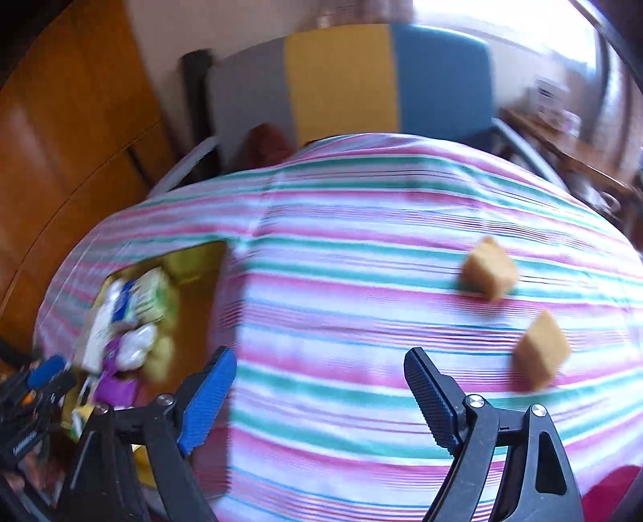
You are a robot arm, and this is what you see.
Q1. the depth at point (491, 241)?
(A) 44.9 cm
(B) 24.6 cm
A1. B

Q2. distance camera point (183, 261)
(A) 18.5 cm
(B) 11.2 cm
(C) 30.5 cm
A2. C

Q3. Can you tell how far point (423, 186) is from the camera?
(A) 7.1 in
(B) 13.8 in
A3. B

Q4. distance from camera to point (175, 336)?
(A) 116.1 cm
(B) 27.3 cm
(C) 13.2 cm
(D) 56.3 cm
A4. B

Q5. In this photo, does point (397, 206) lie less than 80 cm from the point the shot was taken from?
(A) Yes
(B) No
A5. A

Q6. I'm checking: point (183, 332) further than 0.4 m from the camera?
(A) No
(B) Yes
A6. A

